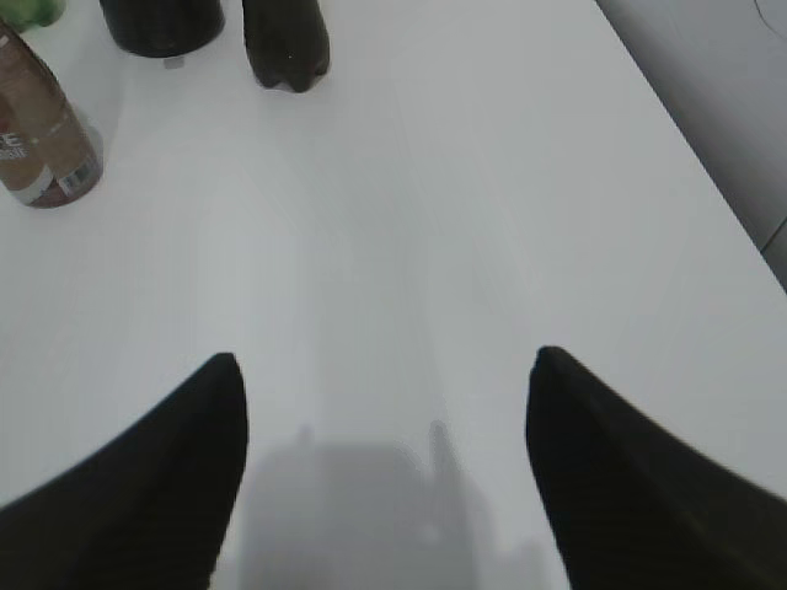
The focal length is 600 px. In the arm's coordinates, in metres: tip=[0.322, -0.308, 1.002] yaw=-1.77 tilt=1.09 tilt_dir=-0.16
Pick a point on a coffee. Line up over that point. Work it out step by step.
Coffee: at (43, 129)
Spot straight below the gripper: (414, 575)
Offset right in the image ≈ -0.190 m
Offset up in the image ≈ 0.213 m
Image right, in the arm's axes = (cos(yaw), sin(yaw)) = (cos(-1.77), sin(-1.77)) = (-0.198, -0.980)
Image up, in the arm's axes = (-sin(yaw), cos(yaw)) = (0.980, -0.198)
Move = offset right × image right + offset up × image up = -0.190 × (-0.198, -0.980) + 0.213 × (0.980, -0.198) = (0.246, 0.144) m
Target = tip + move = (0.322, -0.308) + (0.246, 0.144) = (0.568, -0.164) m
Length of the move = √(0.246² + 0.144²) = 0.285 m
Already lined up (within 0.02 m)? 0.285 ≥ 0.02, so no
